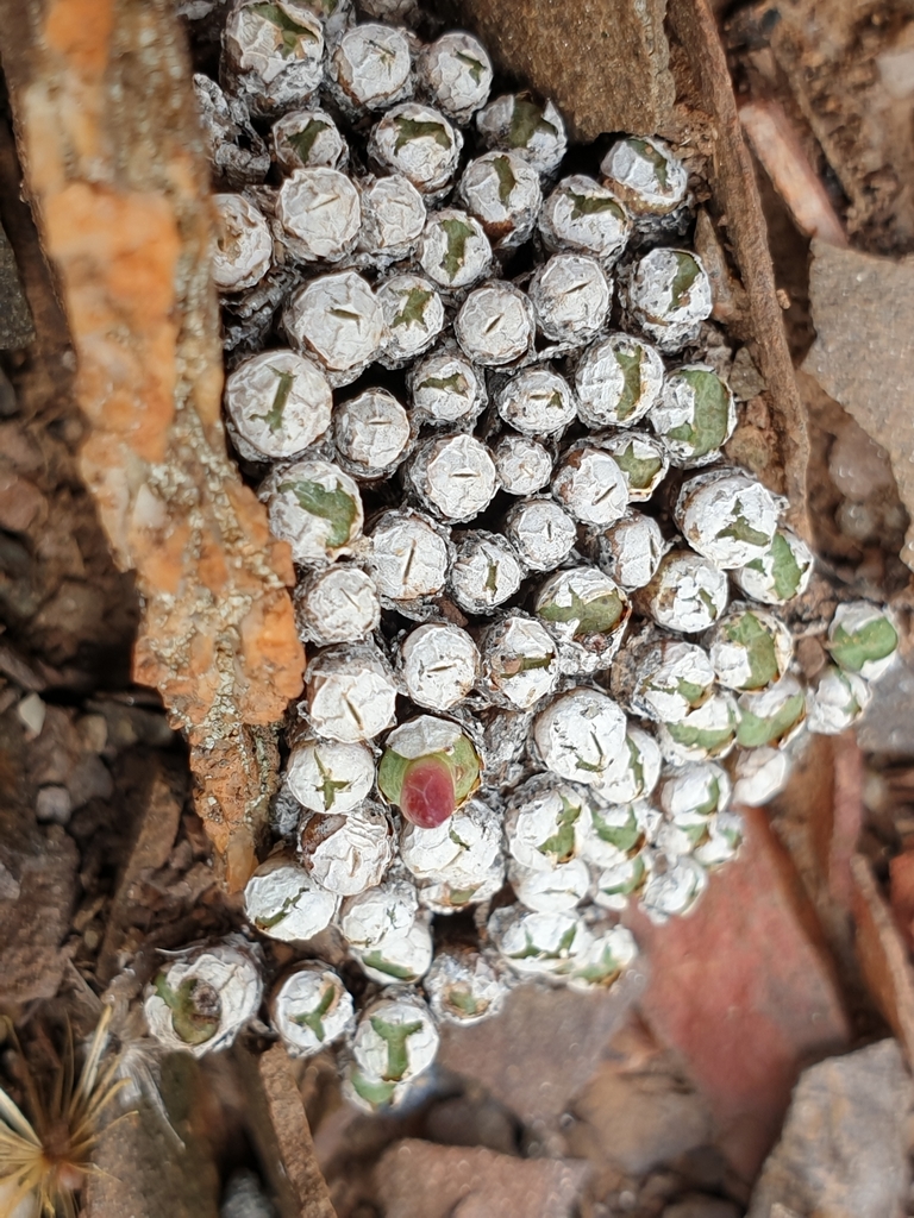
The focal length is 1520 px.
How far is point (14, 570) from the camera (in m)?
0.14
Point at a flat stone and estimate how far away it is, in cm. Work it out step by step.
Location: (745, 992)
Endpoints: (745, 809), (749, 1178)
Size in pixels = sqrt((749 - 745)^2 + (1178 - 809)^2) = 369 px
Actual size ≈ 3.6 cm
Depth = focal length * actual size / size in pixels = 1520 * 3.6 / 369 = 14.8 cm
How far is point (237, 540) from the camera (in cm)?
11.0
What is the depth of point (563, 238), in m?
0.12
